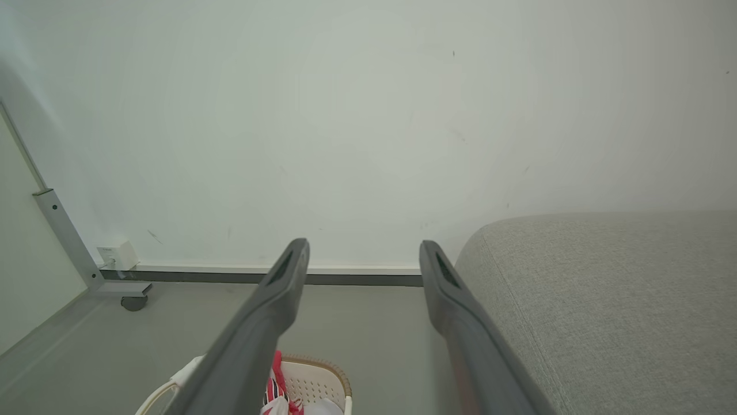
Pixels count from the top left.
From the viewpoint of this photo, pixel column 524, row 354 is 0.27 metres away.
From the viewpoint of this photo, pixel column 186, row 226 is 0.83 metres away.
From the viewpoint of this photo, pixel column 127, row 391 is 0.60 metres away.
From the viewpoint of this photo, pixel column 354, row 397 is 0.56 metres away.
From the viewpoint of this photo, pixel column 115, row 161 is 0.75 metres away.
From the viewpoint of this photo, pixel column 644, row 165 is 0.60 metres away.
